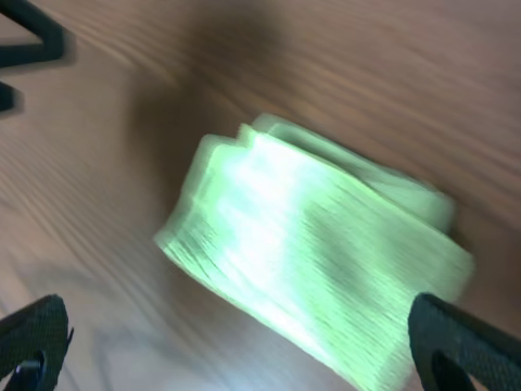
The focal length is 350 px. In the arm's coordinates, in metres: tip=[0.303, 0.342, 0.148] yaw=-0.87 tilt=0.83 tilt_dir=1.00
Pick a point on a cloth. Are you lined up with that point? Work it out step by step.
Cloth: pixel (304, 229)
Spot straight below the gripper: (298, 323)
Offset right in the picture ~ 0.008 m
Offset up in the picture ~ 0.053 m
Picture right, in the arm's axes = (cos(yaw), sin(yaw)) = (cos(-0.87), sin(-0.87)) = (0.645, -0.764)
Picture up, in the arm's axes = (-sin(yaw), cos(yaw)) = (0.764, 0.645)
Move = offset right * picture right + offset up * picture up = 0.008 * (0.645, -0.764) + 0.053 * (0.764, 0.645) = (0.046, 0.028) m
New position = tip + move = (0.303, 0.342) + (0.046, 0.028) = (0.349, 0.370) m
Distance to move = sqrt(0.046**2 + 0.028**2) = 0.054 m
Lined up (within 0.02 m)? 0.054 >= 0.02, so no
